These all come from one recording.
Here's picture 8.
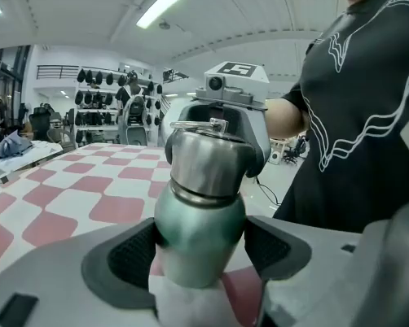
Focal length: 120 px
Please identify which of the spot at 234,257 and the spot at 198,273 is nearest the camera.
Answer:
the spot at 198,273
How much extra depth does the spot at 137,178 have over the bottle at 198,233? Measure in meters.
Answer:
0.186 m
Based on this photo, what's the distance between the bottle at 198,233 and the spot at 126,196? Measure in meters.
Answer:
0.185 m
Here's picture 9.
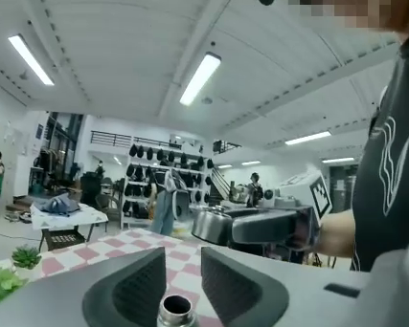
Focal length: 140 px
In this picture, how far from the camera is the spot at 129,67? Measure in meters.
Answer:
1.964 m
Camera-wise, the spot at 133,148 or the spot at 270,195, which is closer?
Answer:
the spot at 270,195
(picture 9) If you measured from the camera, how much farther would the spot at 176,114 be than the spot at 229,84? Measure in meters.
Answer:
1.196 m
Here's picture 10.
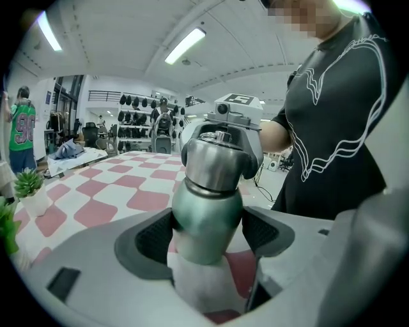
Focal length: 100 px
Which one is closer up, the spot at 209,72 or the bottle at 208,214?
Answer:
the bottle at 208,214
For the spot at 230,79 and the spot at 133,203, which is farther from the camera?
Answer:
the spot at 230,79
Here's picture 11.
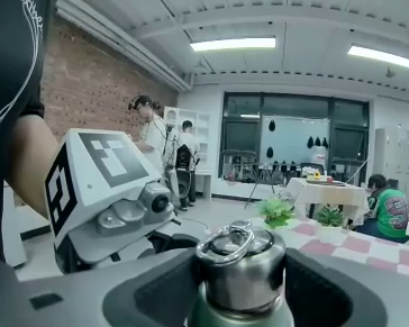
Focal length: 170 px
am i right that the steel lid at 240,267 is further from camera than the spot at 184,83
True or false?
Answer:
false
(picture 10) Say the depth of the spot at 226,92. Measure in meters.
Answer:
3.360 m
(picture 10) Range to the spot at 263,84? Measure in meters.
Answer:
2.275 m
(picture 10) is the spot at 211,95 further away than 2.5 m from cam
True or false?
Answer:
true
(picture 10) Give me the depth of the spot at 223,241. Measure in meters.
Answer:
0.086 m
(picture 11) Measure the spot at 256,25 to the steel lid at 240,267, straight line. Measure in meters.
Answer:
2.787 m
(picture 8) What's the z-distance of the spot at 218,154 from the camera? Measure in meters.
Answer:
0.067 m
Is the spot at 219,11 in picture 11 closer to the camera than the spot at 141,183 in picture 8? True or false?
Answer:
false
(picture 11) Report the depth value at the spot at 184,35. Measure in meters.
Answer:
2.388 m
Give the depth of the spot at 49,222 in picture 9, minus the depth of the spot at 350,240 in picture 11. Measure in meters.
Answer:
0.383 m
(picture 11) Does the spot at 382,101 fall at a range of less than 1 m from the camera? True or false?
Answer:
false
